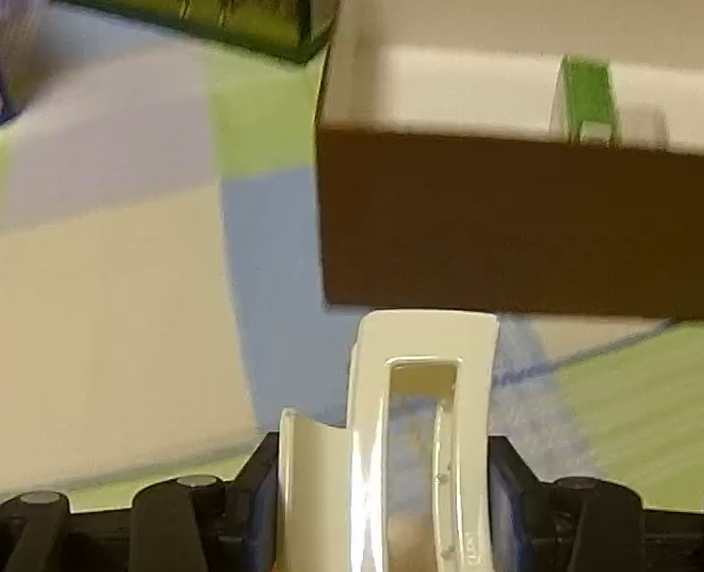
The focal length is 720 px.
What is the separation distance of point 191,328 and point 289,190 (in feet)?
0.36

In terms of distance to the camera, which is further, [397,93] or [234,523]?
[397,93]

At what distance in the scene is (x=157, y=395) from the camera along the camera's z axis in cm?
33.9

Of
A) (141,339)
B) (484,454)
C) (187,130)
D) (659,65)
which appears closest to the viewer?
(484,454)

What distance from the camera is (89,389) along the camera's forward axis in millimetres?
340

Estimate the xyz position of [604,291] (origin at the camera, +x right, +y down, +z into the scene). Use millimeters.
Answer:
(125, 3, 344)

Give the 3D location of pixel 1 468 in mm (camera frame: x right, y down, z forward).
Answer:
(-170, 87, 311)

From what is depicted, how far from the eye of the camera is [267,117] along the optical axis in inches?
18.40

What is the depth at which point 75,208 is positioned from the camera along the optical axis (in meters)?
0.42

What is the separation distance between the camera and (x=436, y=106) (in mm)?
472

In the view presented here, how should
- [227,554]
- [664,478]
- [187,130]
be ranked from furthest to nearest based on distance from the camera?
[187,130] → [664,478] → [227,554]

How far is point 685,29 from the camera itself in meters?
0.47

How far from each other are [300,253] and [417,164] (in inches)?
4.88

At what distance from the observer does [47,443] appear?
32.0cm

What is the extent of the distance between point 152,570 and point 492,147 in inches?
9.12

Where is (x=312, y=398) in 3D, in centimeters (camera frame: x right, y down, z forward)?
(-1.9, 5.3, 33.8)

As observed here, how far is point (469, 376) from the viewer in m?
0.14

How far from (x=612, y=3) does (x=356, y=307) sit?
29.8 centimetres

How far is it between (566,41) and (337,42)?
228 millimetres

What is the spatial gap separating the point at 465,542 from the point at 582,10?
446 mm

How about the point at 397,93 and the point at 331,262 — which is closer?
the point at 331,262

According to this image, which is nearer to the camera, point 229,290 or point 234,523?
point 234,523

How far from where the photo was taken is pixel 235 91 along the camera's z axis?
487mm
